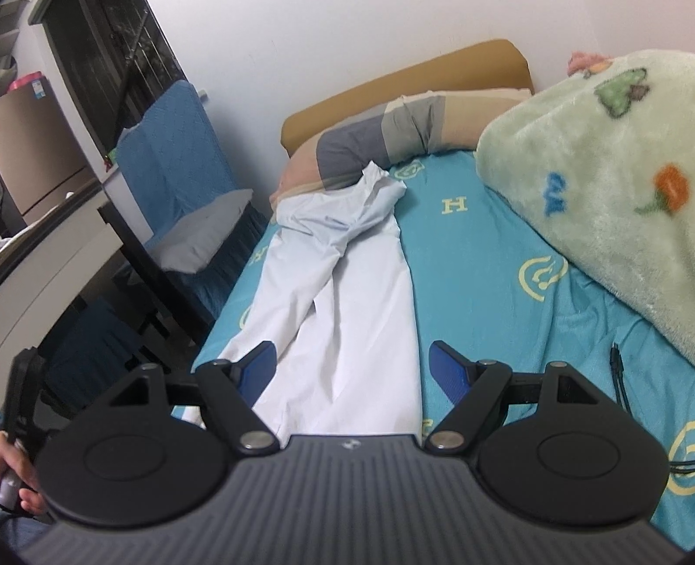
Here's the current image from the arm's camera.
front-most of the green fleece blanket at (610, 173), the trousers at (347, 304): the green fleece blanket
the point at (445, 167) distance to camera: 598mm
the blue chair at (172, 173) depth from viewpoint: 1131mm
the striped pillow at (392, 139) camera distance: 662mm
